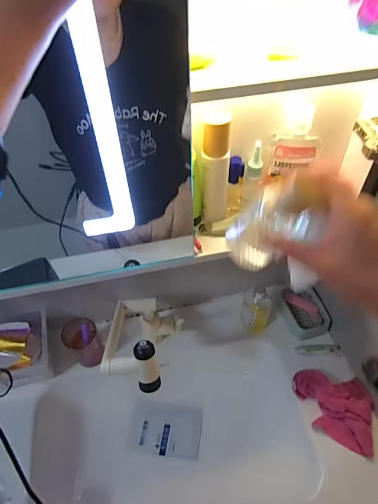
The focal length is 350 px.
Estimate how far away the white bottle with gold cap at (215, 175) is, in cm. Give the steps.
Edge pixels: (216, 115), (213, 222)
Real span ≈ 15.6 cm
Span in pixels = √((216 - 213)² + (222 - 115)²) = 107 px
Depth = focal length × real span / span in pixels = 350 × 15.6 / 107 = 51.0 cm
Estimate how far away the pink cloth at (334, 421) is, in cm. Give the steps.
Edge pixels: (295, 373), (371, 458)
Real span ≈ 22.6 cm
Span in pixels = √((371 - 295)² + (458 - 373)²) = 114 px
Depth = focal length × real span / span in pixels = 350 × 22.6 / 114 = 69.4 cm
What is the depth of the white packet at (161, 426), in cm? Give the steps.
Edge pixels: (130, 425), (200, 436)
Real span ≈ 16.2 cm
Span in pixels = √((200 - 130)² + (436 - 425)²) = 71 px
Depth = focal length × real span / span in pixels = 350 × 16.2 / 71 = 79.9 cm
